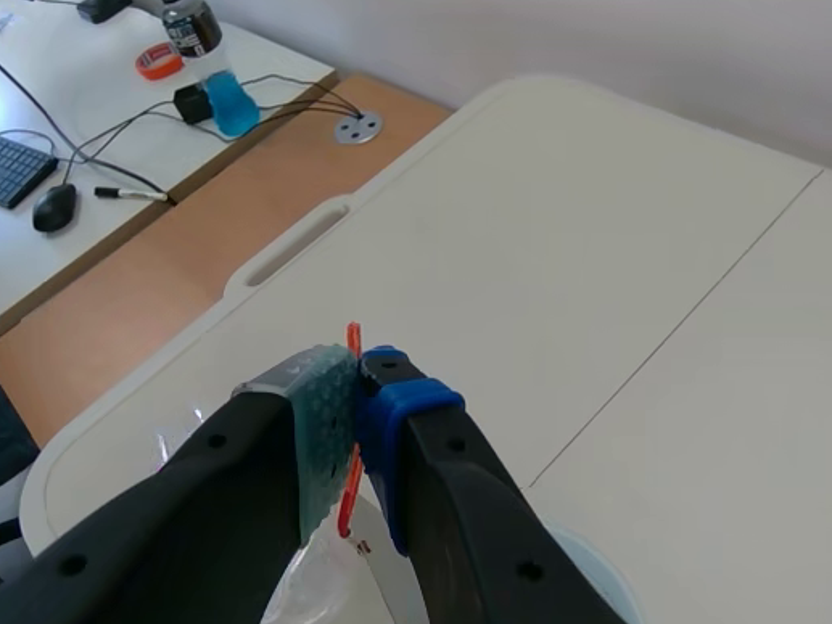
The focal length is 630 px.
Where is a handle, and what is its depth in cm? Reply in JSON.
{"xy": [322, 217], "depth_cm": 52.1}
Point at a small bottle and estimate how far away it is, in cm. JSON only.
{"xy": [193, 29], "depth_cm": 84.2}
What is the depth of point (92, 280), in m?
0.872
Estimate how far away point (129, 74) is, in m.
1.162
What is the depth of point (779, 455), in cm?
32.7
